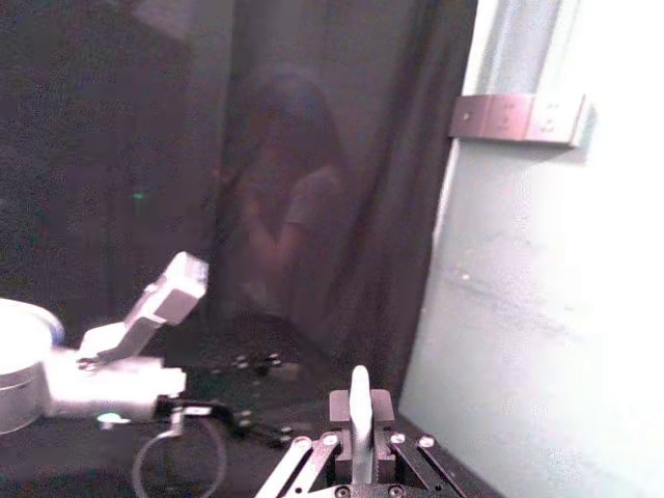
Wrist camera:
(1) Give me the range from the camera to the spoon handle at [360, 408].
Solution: Around 14.3 centimeters.
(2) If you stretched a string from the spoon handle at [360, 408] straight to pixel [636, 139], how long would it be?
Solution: Approximately 74.3 centimeters.
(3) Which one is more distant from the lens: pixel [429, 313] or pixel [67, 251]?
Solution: Pixel [429, 313] is further.
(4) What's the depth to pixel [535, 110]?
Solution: 74.4 centimeters or so.
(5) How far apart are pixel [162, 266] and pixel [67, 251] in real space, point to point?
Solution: It comes to 15.9 centimeters.
